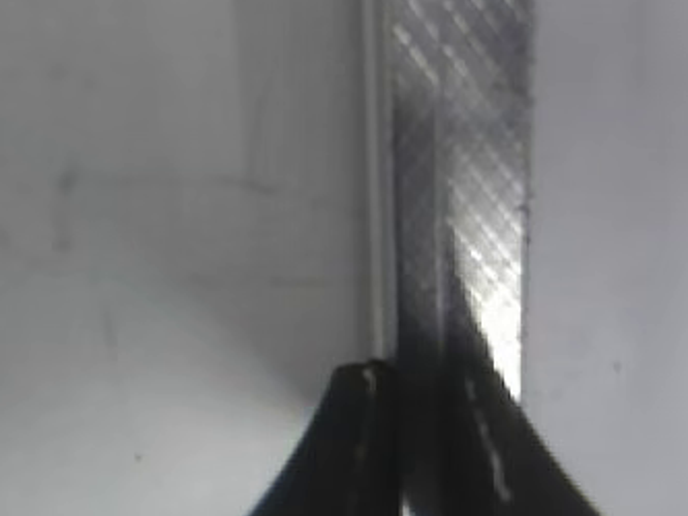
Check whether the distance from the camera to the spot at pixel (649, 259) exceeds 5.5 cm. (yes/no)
yes
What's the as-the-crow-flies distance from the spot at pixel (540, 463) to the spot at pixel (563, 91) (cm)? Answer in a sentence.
Measured in 3D, the distance from the spot at pixel (540, 463) to the spot at pixel (563, 91) is 3.9 cm.
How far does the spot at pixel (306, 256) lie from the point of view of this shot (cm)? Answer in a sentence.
From the viewpoint of this photo, the spot at pixel (306, 256) is 10.9 cm away.
